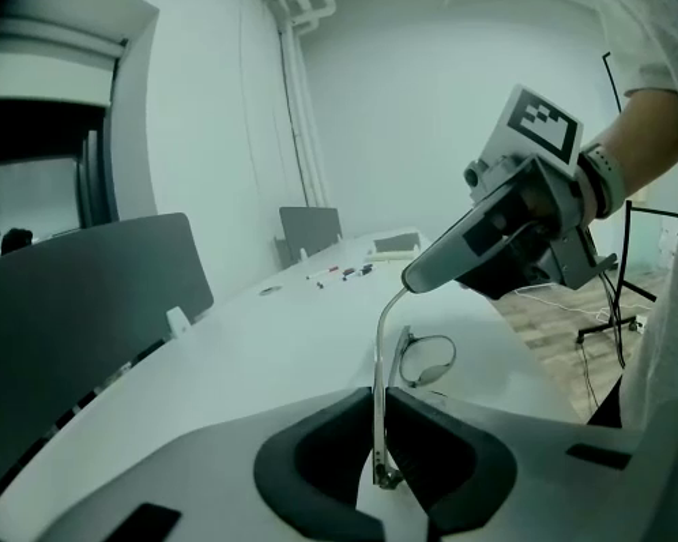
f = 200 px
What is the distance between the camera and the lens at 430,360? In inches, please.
6.6 inches
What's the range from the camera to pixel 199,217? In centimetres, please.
58.8 centimetres
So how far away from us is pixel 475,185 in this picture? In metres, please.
0.163 metres
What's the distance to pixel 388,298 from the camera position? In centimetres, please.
33.3 centimetres
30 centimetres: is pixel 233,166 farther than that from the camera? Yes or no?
yes
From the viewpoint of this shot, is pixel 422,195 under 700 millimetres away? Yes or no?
no
